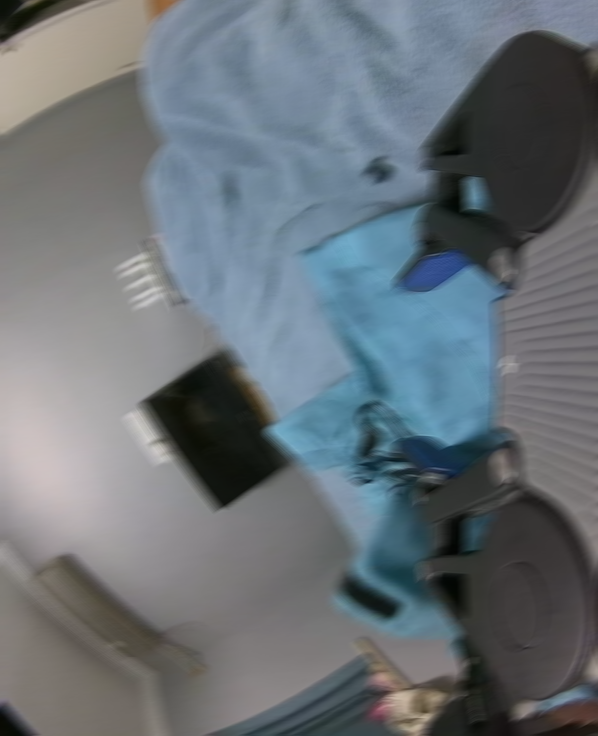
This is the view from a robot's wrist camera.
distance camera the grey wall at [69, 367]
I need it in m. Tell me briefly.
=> Maybe 1.64m.
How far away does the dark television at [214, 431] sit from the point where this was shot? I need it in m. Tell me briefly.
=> Somewhere near 1.88m.
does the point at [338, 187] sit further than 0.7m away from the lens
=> No
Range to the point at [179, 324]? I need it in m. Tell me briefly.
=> I'd say 1.91m.
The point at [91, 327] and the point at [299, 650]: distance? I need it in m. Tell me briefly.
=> Estimated: 2.64m.
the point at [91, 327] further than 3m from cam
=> No
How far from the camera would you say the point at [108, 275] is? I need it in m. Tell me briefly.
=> The point at [108, 275] sits about 1.70m away.
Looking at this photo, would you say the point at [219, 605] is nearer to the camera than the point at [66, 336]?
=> No
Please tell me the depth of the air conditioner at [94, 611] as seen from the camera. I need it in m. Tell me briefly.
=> I'd estimate 1.60m.
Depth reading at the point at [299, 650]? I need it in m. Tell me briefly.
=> Depth: 1.88m.
